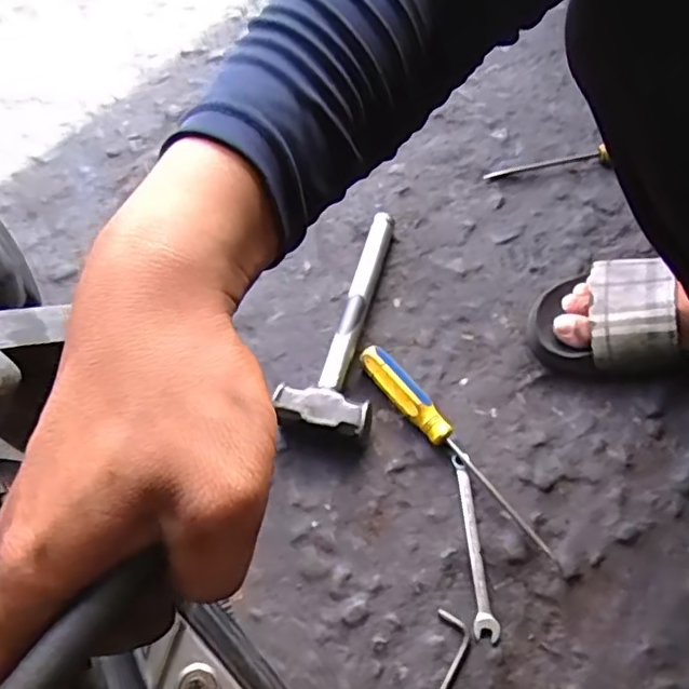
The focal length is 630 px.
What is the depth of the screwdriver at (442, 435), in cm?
58.1
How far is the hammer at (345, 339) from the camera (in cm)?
65.6
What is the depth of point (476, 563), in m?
0.545
